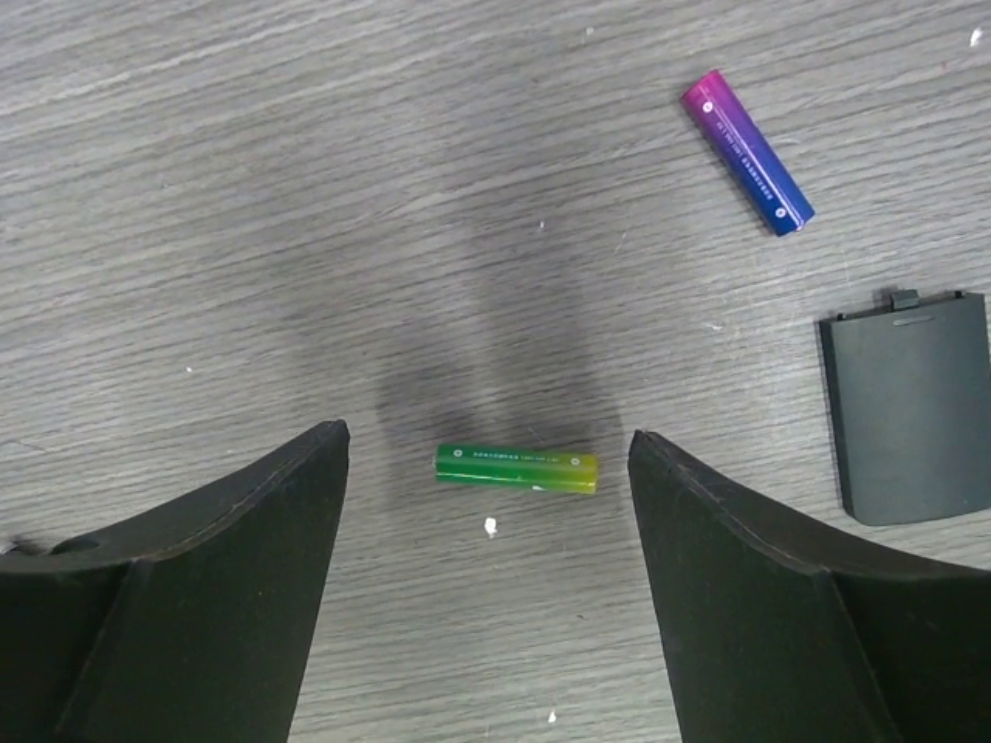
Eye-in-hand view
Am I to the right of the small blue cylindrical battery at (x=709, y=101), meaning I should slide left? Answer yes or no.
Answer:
No.
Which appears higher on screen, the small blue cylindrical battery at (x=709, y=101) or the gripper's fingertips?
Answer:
The small blue cylindrical battery at (x=709, y=101).
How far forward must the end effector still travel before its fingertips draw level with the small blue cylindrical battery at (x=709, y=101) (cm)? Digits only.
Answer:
5.8
